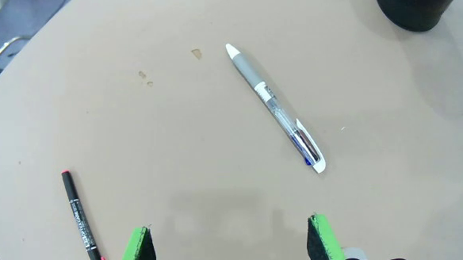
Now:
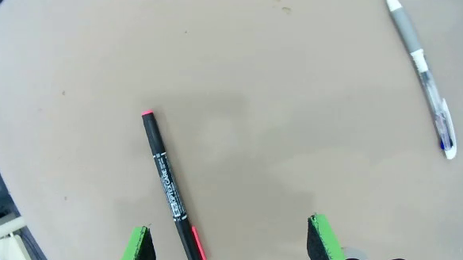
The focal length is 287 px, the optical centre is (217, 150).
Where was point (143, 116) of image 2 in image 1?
[62, 174]
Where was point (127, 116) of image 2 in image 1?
[56, 176]
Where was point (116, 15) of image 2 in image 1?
[48, 105]
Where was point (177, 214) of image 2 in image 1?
[87, 245]
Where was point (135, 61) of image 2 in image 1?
[60, 136]
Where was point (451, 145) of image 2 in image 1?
[316, 159]
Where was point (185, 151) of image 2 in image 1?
[91, 197]
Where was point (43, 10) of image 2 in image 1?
[7, 104]
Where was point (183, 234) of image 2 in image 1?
out of view
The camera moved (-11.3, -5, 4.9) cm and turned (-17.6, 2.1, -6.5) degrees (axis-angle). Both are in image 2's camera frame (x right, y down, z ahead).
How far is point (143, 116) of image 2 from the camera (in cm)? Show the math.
Same point in image 1: (62, 174)
Lens distortion: too large to triangulate
Estimated depth ≈ 20.5 cm
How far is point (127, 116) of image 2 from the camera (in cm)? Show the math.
Same point in image 1: (56, 176)
Lens distortion: too large to triangulate
Estimated depth ≈ 21.6 cm
